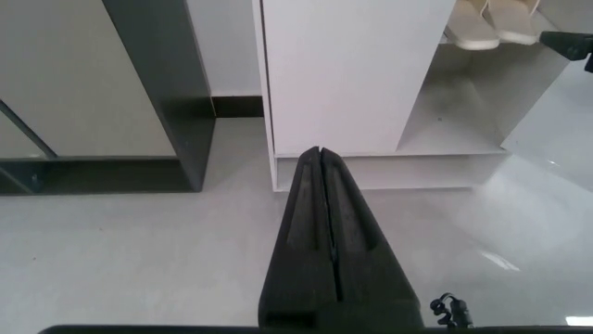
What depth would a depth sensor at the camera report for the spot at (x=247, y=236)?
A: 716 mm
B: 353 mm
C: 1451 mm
A
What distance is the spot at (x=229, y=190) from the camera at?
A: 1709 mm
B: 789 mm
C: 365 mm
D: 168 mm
B
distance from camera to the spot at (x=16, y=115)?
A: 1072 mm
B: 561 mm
B
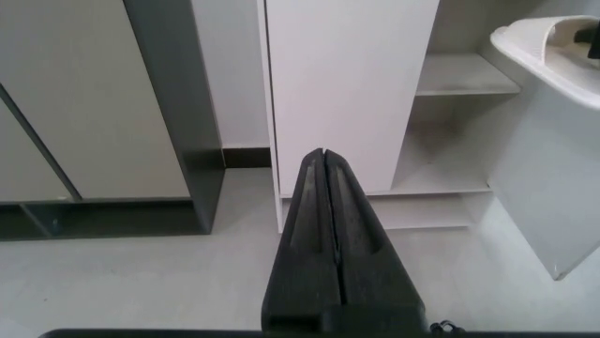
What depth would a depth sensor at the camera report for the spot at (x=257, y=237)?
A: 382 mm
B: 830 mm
B
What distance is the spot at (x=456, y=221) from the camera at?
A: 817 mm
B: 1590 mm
A
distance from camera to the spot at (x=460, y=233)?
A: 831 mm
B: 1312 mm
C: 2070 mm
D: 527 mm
A
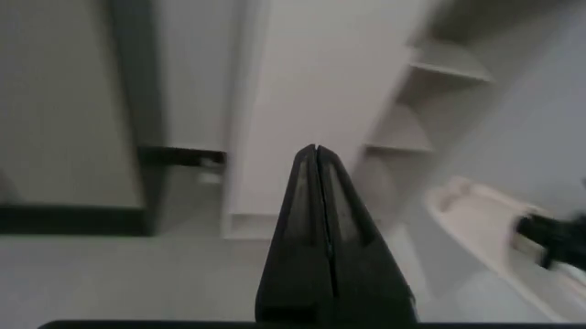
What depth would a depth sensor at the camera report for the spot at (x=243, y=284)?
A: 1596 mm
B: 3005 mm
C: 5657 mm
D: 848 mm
D
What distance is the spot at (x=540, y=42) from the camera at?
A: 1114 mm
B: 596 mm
B
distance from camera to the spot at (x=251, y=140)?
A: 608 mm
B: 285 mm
A
